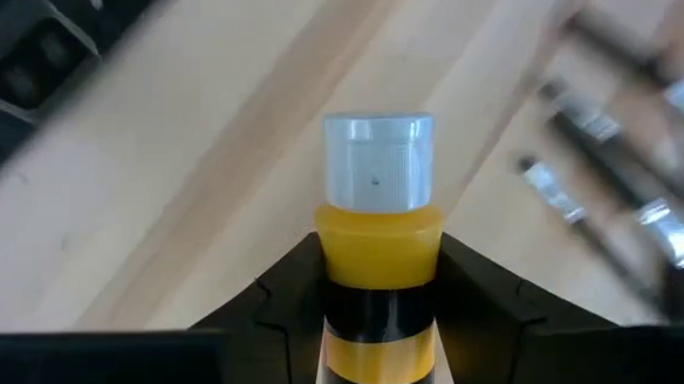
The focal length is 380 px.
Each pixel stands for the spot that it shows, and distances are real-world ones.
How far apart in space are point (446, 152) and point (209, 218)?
131mm

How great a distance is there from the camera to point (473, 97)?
218 mm

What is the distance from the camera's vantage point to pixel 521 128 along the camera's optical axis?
0.22 metres

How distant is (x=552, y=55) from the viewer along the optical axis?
228mm

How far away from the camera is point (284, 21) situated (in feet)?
0.67

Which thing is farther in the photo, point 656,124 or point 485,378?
point 656,124

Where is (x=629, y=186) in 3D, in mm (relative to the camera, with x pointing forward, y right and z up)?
(224, 172, 3)

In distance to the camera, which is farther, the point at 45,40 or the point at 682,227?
the point at 682,227

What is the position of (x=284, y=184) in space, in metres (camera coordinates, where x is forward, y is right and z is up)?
(0.197, -0.030, 0.004)

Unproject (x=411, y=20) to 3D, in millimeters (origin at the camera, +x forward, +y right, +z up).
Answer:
(217, 40, 98)

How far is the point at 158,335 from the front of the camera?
0.04 m

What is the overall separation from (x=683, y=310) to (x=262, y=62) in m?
0.28

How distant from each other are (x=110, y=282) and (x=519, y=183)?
219mm

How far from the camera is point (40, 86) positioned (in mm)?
159

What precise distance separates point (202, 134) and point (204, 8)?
6.7cm

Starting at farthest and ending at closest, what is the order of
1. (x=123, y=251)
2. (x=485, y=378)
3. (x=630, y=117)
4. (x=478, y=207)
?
(x=630, y=117)
(x=478, y=207)
(x=123, y=251)
(x=485, y=378)

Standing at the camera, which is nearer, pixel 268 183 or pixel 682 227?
pixel 268 183

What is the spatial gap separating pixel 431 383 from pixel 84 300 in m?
0.16

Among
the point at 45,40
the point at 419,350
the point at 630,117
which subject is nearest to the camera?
the point at 419,350

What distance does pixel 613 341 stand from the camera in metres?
0.04

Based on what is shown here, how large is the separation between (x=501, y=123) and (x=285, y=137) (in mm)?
124

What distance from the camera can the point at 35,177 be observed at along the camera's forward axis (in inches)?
7.10

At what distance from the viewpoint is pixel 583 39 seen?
23.3 centimetres
